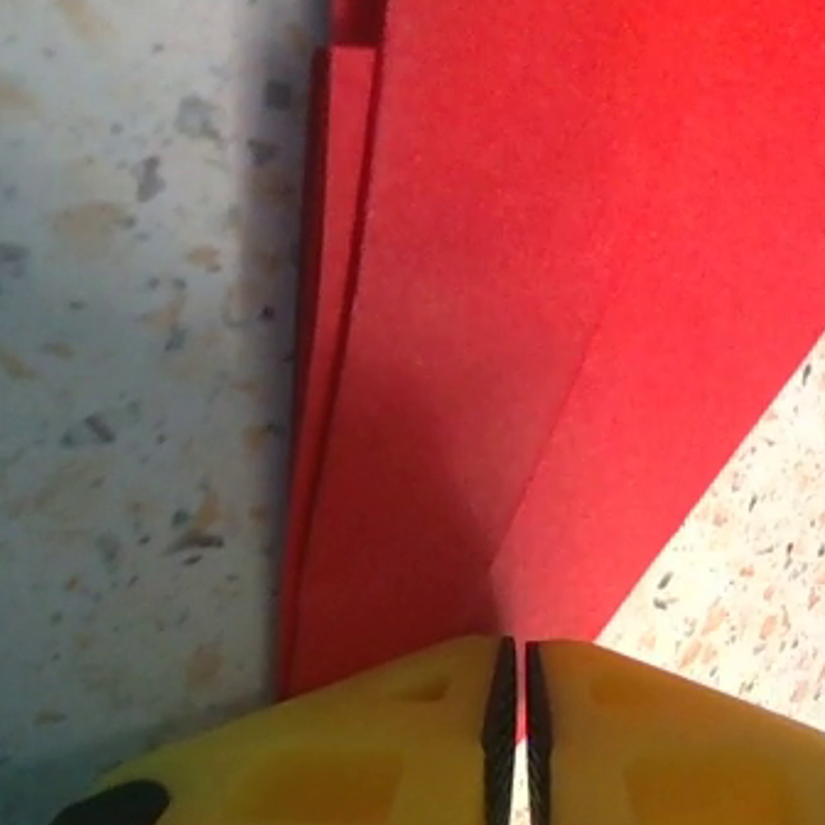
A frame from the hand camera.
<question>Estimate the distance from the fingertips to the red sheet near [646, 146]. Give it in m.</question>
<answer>0.053 m</answer>
